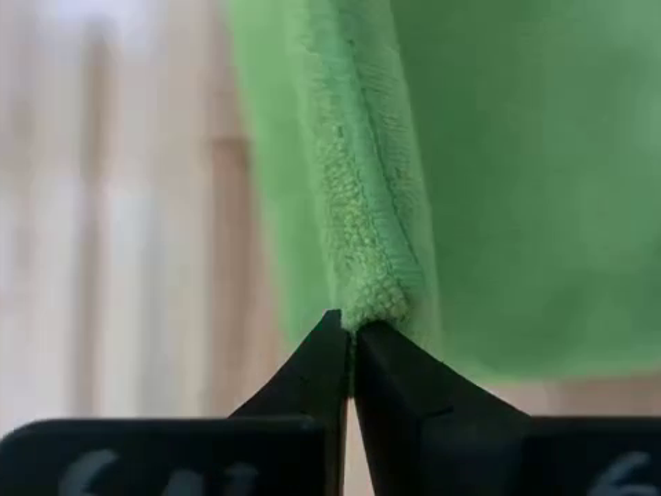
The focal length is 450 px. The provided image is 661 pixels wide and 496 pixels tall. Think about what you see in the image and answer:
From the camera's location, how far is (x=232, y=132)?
216mm

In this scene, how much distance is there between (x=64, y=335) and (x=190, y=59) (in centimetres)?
21.6

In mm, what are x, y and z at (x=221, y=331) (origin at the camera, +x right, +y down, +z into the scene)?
(-56, 43, 225)

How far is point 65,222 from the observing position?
300mm

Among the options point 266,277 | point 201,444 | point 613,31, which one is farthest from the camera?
point 266,277

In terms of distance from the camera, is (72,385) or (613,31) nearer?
(613,31)

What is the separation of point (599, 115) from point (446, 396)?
0.385ft

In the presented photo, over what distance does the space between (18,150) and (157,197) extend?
176 mm

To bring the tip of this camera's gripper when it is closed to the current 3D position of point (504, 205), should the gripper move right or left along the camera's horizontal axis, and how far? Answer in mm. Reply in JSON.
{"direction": "right", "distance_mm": 55}

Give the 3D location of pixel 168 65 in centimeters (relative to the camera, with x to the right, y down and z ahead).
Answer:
(-8.8, -9.9, 23.8)

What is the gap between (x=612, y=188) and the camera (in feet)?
0.456

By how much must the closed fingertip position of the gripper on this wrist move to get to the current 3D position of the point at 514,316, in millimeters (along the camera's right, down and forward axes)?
(58, 3, 43)

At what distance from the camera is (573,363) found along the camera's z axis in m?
0.147

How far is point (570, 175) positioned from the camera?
0.144m

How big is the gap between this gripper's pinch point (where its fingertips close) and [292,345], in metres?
0.097

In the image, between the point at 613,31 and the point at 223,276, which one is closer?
the point at 613,31

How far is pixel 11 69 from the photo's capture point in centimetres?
33.1

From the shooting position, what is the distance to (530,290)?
5.91 inches

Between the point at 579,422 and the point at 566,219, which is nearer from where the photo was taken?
the point at 579,422

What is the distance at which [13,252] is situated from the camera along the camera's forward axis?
1.129ft

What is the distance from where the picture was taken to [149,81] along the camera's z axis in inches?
9.70

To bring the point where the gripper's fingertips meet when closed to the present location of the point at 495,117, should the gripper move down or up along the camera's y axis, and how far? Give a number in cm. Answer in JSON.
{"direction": "up", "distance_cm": 6.4}

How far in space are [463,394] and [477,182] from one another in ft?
0.348

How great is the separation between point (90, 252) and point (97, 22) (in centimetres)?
14.6

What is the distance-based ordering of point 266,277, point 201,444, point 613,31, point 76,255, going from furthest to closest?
point 76,255
point 266,277
point 613,31
point 201,444

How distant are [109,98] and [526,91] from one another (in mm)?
236

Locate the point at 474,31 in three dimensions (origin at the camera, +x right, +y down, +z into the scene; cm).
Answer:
(4.9, -7.5, 15.6)
